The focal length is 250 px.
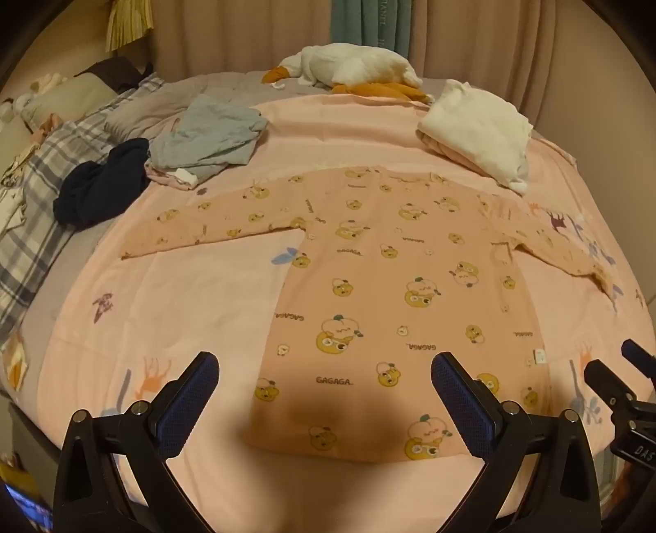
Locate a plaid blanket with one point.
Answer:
(33, 213)

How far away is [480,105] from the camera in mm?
406

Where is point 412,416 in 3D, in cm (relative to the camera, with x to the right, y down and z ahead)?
(8.2, 13.0, 20.7)

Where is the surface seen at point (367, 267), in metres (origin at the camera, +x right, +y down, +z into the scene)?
(0.051, -0.016, 0.315)

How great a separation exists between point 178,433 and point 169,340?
23.8 cm

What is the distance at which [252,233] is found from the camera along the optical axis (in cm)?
35.9

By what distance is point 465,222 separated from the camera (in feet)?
1.219

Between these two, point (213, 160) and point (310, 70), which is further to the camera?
point (310, 70)

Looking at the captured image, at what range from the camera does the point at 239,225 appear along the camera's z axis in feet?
1.213

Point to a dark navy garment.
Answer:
[103,183]

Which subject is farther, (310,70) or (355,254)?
(310,70)

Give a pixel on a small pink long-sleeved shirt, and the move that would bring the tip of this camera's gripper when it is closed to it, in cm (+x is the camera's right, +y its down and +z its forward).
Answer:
[394,288], offset (8.2, -2.5, 16.7)

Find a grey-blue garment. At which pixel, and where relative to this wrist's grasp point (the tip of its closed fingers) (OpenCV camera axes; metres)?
[208, 134], offset (-0.278, -0.376, 0.343)

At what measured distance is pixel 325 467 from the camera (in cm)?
18.2

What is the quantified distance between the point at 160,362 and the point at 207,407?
0.278 feet

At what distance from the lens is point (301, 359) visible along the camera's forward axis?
0.809ft

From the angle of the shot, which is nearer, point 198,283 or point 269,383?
point 269,383

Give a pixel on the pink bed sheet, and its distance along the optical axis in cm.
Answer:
[171, 295], 29.5 cm

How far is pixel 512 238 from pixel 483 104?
0.359 m

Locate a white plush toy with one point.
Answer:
(352, 65)

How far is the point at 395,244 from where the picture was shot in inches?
13.42

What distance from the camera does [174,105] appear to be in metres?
0.612

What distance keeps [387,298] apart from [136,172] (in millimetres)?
579
